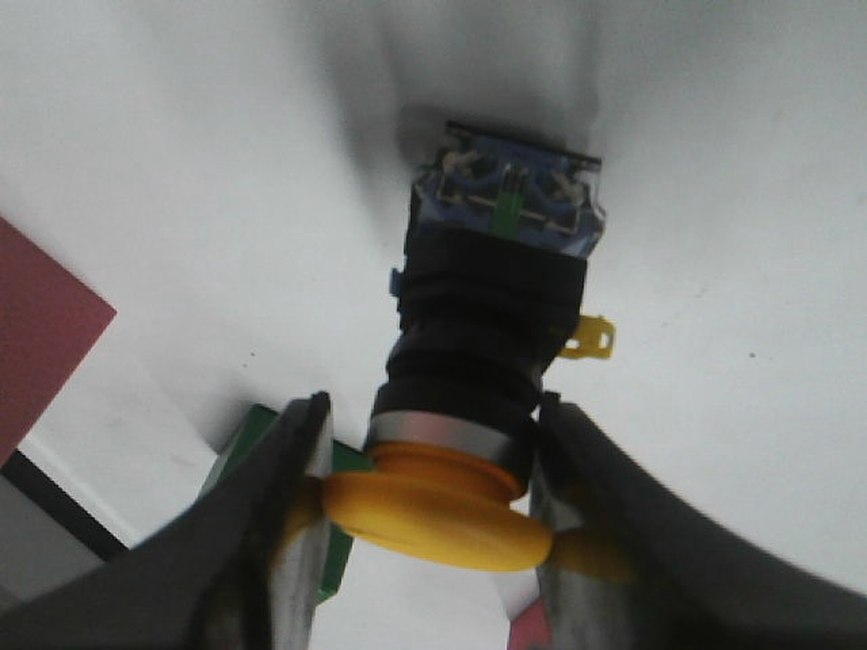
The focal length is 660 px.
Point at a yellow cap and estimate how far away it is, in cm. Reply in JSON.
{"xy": [431, 504], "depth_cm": 9.1}
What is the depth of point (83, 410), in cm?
27.2
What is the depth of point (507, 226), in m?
0.120
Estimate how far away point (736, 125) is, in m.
0.129
